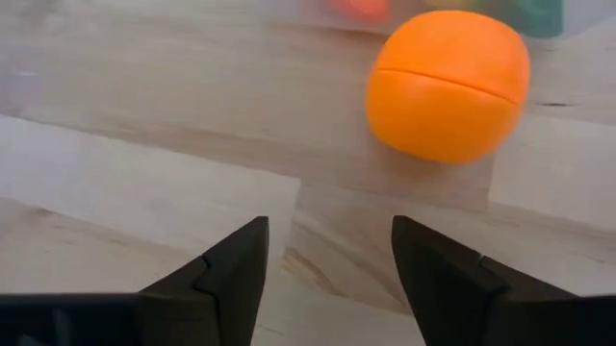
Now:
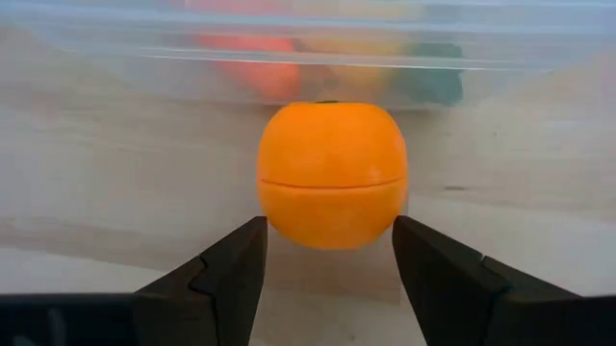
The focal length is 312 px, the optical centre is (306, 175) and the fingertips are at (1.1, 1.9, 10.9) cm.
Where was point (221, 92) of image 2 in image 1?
[325, 16]
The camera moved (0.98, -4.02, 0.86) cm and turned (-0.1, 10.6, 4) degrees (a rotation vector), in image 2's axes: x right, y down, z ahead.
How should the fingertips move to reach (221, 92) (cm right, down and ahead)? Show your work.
Match in image 1: (325, 16)
Lens distortion: small
With the camera's turn undone = (325, 16) rotated by (0.1, -10.6, -4) degrees = (256, 15)
Disparity in y = 15 − 92 = -77 px
Pixels from centre = 15 − 175 = -160 px
Depth = (focal length × move down − pixels from centre × move ahead) / disparity = (312 × (-4.02) − (-160) × 0.86) / (-77) = (-1254.24 − (-137.6)) / (-77) = -1116.64 / (-77) = 14.5 cm
Right of the camera = (x − centre x) × depth / focal length = (221 − 306) × 14.5 / 312 = -4.0 cm
Down from the camera = (y − centre y) × depth / focal length = (92 − 175) × 14.5 / 312 = -3.9 cm
Offset = (right, down, depth) − fingertips = (-4.0, -3.9, 14.5) − (1.1, 1.9, 10.9) = (-5.1, -5.8, 3.6) cm
Is that point where the fingertips would close? no
